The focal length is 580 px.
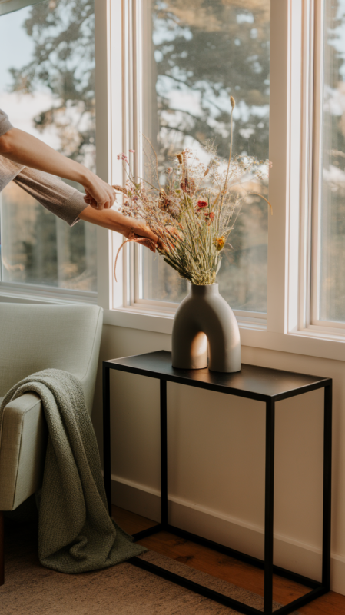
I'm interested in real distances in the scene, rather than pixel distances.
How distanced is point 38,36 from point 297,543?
2.63 metres

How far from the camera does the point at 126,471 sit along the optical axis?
254 cm

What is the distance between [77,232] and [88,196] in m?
1.14

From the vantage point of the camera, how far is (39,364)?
240cm

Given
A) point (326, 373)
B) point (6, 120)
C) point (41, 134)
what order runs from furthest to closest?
point (41, 134)
point (326, 373)
point (6, 120)

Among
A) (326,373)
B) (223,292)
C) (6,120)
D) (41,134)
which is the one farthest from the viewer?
(41,134)

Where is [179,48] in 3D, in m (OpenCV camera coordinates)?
(0.03, -1.05, 2.34)

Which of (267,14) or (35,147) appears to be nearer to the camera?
(35,147)

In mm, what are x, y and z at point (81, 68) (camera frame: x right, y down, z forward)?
(-432, -1141, 2766)

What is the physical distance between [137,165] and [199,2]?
2.21 feet

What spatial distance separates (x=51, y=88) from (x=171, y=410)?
68.1 inches

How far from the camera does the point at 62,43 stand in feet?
9.32

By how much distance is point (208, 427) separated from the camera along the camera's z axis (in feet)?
7.22

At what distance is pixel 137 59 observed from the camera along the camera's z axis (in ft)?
8.14

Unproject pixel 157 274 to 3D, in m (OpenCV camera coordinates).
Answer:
(-0.07, -0.14, 2.54)

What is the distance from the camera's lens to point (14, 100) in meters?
3.10

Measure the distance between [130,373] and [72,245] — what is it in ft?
2.67

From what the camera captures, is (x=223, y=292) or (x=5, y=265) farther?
(x=5, y=265)

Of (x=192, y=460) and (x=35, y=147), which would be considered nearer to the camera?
(x=35, y=147)

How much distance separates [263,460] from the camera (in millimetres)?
2027

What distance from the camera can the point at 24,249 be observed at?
10.4 ft

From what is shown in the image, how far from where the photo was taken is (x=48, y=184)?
1.96 meters

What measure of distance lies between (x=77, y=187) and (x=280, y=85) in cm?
123
